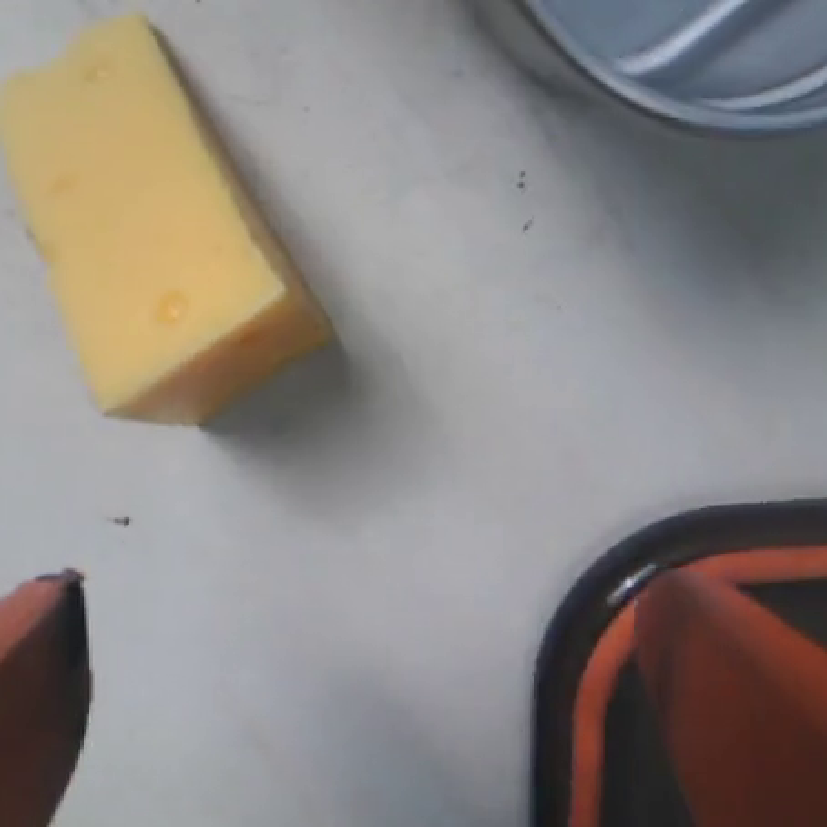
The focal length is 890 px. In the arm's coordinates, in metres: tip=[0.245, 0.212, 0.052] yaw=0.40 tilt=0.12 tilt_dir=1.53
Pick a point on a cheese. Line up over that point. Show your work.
Cheese: pixel (186, 305)
Where the gripper would land: (359, 475)
Error right in the picture ≈ -0.027 m
Error up in the picture ≈ 0.041 m
Picture right, in the arm's axes = (cos(yaw), sin(yaw)) = (cos(0.40), sin(0.40)) = (0.921, 0.389)
Picture up, in the arm's axes = (-sin(yaw), cos(yaw)) = (-0.389, 0.921)
Move = error right × picture right + error up × picture up = -0.027 × (0.921, 0.389) + 0.041 × (-0.389, 0.921) = (-0.041, 0.027) m
New position = tip + move = (0.245, 0.212) + (-0.041, 0.027) = (0.204, 0.239) m
Distance to move = √((-0.041)² + 0.027²) = 0.049 m
Already lined up (within 0.02 m)? 0.049 ≥ 0.02, so no
